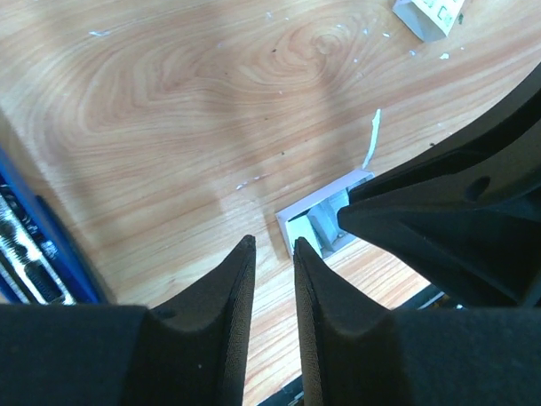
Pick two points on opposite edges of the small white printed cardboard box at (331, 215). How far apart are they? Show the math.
True span ≈ 3.2 cm
Edges: (318, 190), (347, 244)
Apparent span = √((347 − 318)² + (244 − 190)²) = 61 px
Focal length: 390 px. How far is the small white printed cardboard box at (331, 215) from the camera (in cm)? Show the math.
Depth = focal length × true span ÷ apparent span = 390 × 3.2 ÷ 61 = 20.5 cm
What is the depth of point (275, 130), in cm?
18.8
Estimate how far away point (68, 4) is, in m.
0.143
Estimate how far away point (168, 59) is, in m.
0.161
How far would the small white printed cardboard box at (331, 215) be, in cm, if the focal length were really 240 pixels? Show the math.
Depth = focal length × true span ÷ apparent span = 240 × 3.2 ÷ 61 = 12.6 cm
